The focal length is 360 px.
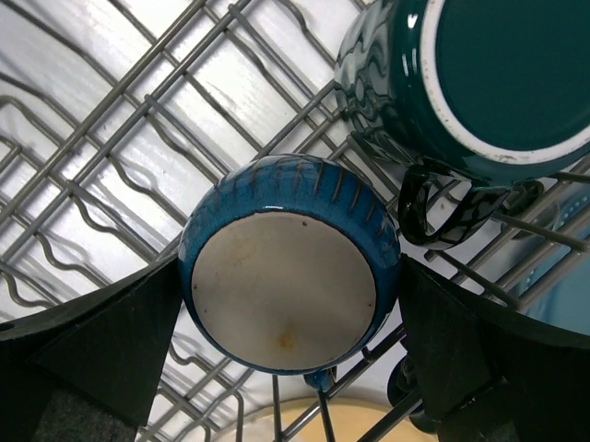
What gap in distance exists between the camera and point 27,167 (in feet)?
0.602

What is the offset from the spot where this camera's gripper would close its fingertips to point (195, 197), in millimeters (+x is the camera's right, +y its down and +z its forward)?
(-52, -30, 46)

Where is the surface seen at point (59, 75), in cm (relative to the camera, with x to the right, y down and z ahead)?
(-11.9, -7.0, 17.5)

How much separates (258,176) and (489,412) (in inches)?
3.36

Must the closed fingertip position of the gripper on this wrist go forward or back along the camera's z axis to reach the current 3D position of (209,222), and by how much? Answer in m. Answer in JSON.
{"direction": "back", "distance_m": 0.036}

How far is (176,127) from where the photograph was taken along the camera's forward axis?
0.182 metres

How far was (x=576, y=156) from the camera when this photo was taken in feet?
0.358

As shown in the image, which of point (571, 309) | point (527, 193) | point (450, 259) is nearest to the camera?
point (527, 193)

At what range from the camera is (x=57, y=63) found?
174 mm

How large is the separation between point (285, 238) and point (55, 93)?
0.493 ft

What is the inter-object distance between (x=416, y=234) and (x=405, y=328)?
4.3 cm

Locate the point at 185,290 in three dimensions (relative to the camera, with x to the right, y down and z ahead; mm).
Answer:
(-39, 24, 122)

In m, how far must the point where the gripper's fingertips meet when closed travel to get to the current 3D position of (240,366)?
0.105

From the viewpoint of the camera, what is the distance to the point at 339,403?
0.748 feet

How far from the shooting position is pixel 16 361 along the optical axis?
0.206 feet

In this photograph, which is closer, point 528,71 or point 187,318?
point 528,71

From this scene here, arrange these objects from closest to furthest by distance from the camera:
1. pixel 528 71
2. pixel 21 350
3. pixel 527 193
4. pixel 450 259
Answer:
1. pixel 21 350
2. pixel 528 71
3. pixel 527 193
4. pixel 450 259

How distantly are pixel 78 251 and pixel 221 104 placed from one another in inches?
4.38

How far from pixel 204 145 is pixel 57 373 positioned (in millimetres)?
135

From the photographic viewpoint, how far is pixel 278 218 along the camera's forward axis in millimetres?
108

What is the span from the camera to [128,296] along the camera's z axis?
10.2 cm

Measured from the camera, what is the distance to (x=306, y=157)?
0.125 meters

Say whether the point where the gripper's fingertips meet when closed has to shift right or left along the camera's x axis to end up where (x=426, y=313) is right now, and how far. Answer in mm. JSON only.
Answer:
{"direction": "right", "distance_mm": 43}

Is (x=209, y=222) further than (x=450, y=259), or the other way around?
(x=450, y=259)

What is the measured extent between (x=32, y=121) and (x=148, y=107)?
0.056 m

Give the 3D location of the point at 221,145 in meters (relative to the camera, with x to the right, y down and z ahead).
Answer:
(-0.042, -0.038, 0.190)
